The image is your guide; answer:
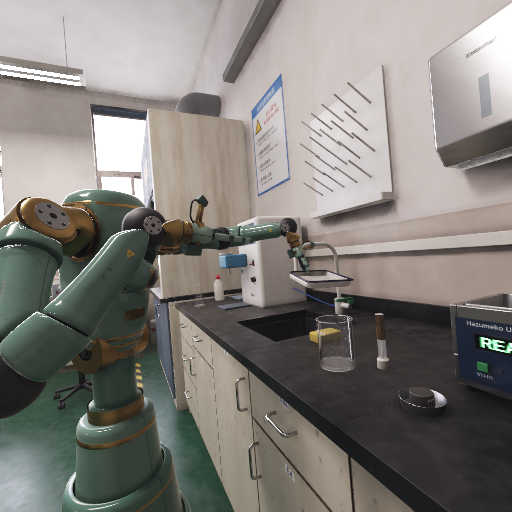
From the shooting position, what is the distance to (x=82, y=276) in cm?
37.2

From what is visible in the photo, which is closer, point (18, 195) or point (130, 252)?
point (130, 252)

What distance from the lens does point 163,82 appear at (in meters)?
3.905

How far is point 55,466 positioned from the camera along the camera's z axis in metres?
1.651

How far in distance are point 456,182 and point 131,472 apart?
1.211 metres

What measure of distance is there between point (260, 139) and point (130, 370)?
1.958 m

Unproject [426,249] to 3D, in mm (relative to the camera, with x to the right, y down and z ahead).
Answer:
(611, -23, 1023)

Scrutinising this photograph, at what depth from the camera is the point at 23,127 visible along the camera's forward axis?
11.925ft

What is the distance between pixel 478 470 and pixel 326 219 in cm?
129.3

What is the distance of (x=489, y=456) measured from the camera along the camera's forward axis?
15.11 inches

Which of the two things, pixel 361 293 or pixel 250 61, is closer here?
pixel 361 293

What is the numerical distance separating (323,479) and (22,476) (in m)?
1.933

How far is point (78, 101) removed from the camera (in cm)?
389.5

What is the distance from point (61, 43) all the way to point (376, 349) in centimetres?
423.1

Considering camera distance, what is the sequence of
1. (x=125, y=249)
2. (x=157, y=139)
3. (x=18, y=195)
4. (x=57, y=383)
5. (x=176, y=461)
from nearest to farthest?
(x=125, y=249)
(x=176, y=461)
(x=157, y=139)
(x=57, y=383)
(x=18, y=195)

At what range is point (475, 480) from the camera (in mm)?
347

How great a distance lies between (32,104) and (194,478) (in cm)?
459.4

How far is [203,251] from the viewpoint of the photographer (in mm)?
2278

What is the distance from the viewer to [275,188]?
2.055m

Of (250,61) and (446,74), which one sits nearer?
(446,74)

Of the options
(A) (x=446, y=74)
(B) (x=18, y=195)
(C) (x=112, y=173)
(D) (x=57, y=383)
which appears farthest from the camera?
(C) (x=112, y=173)

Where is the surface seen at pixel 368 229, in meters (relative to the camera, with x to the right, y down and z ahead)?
(0.508, -0.120, 1.289)

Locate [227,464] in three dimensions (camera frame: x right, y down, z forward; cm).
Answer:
(-12.0, 87.8, 120.2)
